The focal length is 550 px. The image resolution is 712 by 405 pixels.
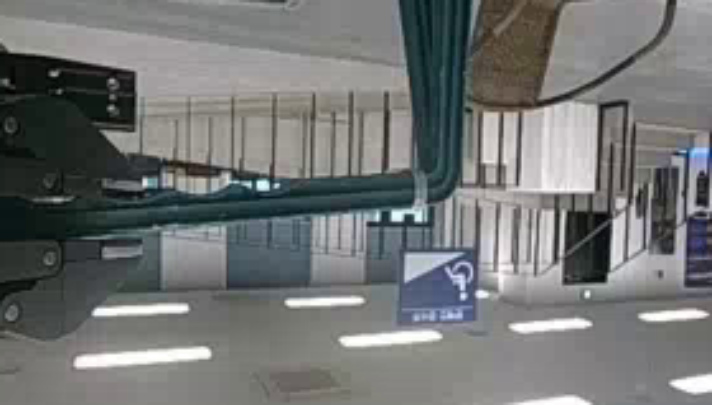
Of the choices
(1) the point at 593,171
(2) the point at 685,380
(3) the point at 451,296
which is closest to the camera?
(3) the point at 451,296

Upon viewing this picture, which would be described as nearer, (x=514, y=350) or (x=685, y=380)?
(x=685, y=380)

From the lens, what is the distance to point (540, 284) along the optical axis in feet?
24.012

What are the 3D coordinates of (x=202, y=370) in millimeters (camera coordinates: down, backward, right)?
(1521, -4932, -1386)

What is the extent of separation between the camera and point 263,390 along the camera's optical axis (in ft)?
14.619

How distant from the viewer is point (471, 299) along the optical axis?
415.4cm

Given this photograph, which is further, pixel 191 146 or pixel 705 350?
pixel 705 350

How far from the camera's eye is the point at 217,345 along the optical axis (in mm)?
5670

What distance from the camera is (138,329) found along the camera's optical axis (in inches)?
245.71

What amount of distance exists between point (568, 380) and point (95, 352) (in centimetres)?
448.1

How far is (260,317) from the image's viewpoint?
677.9cm

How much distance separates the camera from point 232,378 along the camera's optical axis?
15.560 feet

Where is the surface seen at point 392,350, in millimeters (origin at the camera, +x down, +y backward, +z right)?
(1498, -5522, 373)

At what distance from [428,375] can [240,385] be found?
64.06 inches

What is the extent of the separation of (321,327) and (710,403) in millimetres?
3849

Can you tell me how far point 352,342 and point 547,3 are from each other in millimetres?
4569

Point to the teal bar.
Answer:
(306,187)

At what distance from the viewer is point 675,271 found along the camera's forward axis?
26.097 ft
